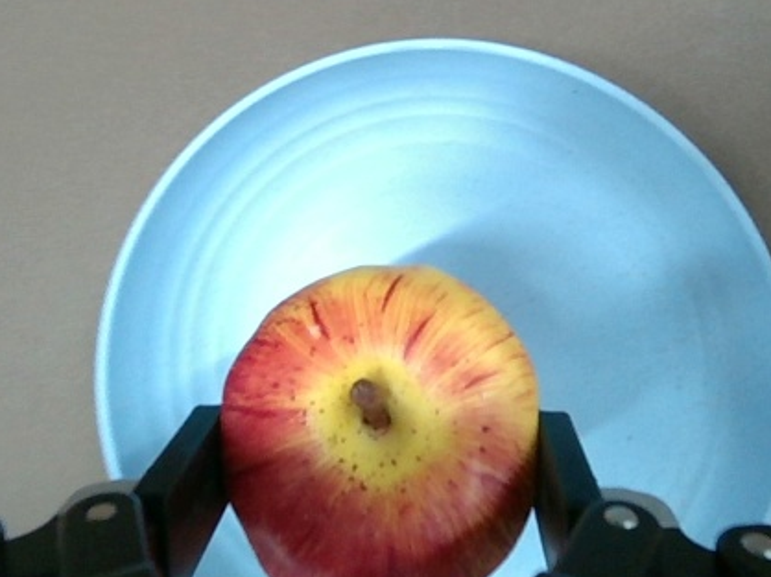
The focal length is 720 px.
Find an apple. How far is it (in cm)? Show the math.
Location: (380, 410)
Edge pixels: (224, 441), (535, 441)
Apparent size = 535 - 224 = 311 px
Physical size ≈ 6.2 cm
Depth = focal length * physical size / apparent size = 720 * 6.2 / 311 = 14.4 cm
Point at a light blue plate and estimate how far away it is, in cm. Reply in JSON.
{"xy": [491, 163], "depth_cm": 21.6}
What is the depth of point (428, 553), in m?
0.130
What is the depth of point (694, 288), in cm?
20.6
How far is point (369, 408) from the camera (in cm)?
13.6
